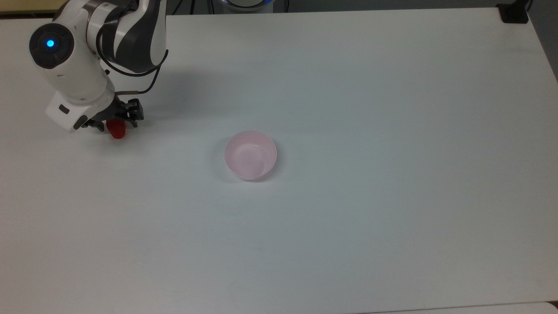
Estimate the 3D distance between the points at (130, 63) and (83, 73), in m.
0.08
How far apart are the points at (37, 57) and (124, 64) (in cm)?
13.0
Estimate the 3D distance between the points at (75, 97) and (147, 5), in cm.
20.5
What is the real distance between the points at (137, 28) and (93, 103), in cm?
16.9
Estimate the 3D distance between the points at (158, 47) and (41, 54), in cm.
17.6
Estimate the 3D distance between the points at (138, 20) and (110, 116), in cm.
23.4
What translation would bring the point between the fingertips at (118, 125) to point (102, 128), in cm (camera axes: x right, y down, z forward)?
-3.3, 0.8, -1.4
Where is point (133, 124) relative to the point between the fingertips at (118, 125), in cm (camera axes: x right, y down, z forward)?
4.2, -0.1, -1.9
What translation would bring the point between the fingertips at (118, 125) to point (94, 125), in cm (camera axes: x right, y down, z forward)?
-3.4, 0.5, -5.2
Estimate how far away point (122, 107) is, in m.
0.83
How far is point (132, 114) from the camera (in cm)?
88.7
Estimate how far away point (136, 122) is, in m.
0.92
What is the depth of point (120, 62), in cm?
67.4
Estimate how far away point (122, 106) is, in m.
0.83
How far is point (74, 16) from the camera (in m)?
0.63
